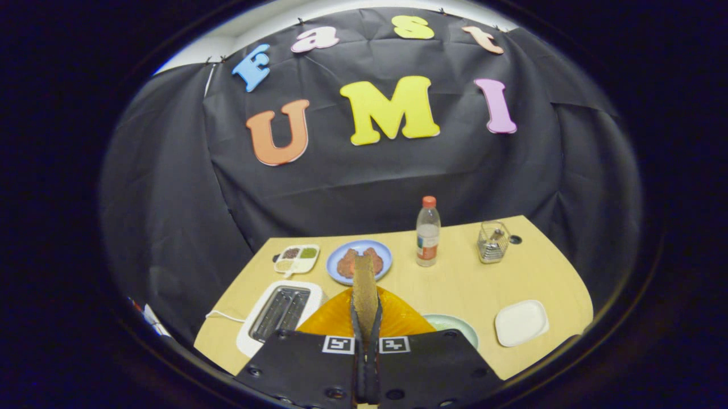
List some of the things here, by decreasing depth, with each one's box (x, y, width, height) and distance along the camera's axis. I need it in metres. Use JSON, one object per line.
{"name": "orange letter", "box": [246, 99, 63, 67], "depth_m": 0.702}
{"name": "yellow letter", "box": [340, 76, 100, 69], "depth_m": 0.597}
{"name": "white divided sauce dish", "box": [274, 244, 46, 34], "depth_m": 0.597}
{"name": "blue plate", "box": [326, 240, 66, 46], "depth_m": 0.591}
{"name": "brown meat slice", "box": [364, 247, 19, 29], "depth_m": 0.544}
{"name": "brown meat slice", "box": [337, 249, 21, 29], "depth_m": 0.542}
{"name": "plastic bottle", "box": [416, 196, 25, 70], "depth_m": 0.441}
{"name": "pale green plate", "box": [423, 314, 55, 35], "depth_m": 0.295}

